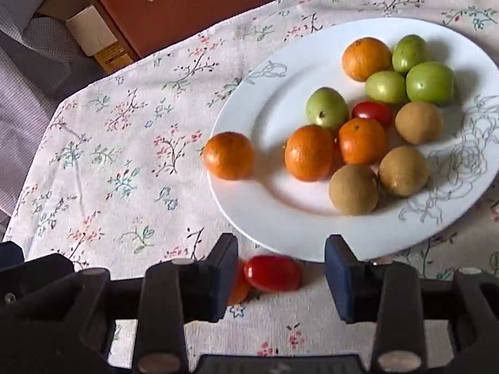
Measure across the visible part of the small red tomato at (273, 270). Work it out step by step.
Physical size: about 2.0 cm
Endpoints: (273, 254), (273, 292)
Apparent size = 292 - 254 = 38 px
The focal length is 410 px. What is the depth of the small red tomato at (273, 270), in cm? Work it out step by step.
Distance from the camera = focal length * physical size / apparent size = 410 * 2.0 / 38 = 21.6 cm
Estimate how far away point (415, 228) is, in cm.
19.7
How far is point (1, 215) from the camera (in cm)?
70.5
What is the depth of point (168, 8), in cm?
40.8
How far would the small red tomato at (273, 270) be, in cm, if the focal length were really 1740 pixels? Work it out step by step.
Distance from the camera = focal length * physical size / apparent size = 1740 * 2.0 / 38 = 91.6 cm
